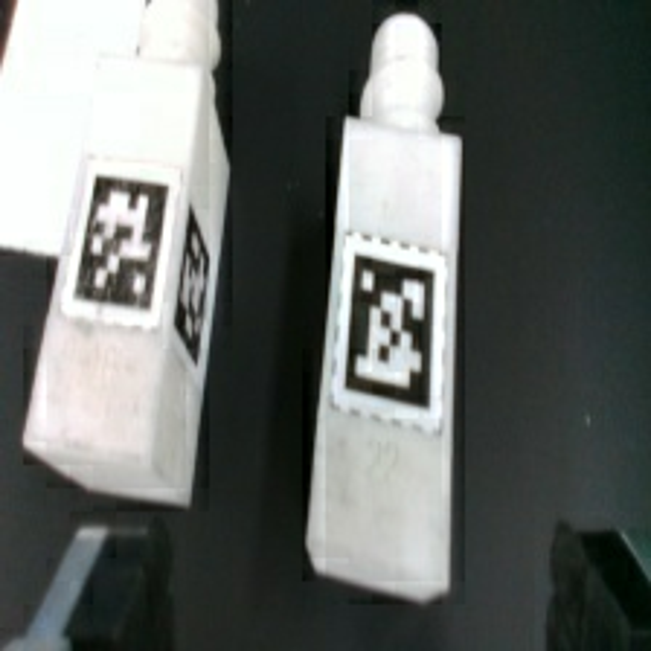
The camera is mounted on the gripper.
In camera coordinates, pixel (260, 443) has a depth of 0.137 m.
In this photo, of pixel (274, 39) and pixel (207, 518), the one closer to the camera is pixel (207, 518).
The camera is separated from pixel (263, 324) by 0.145 m.
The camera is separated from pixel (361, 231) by 0.116 m.
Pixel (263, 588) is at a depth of 0.129 m.
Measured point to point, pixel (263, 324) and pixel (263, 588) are 0.045 m apart.
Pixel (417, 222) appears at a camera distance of 0.116 m.
